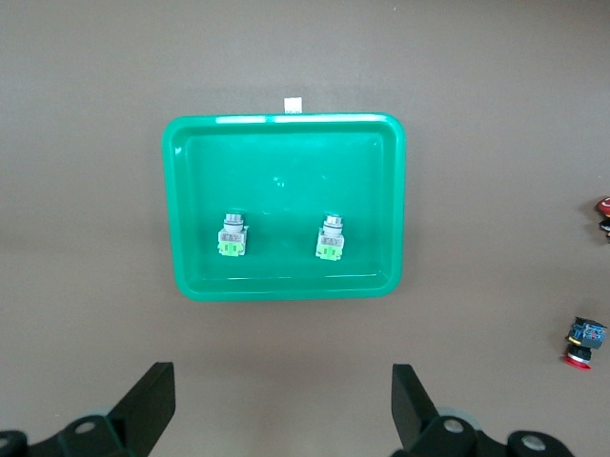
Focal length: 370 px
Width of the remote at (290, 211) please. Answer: Can't see any remote
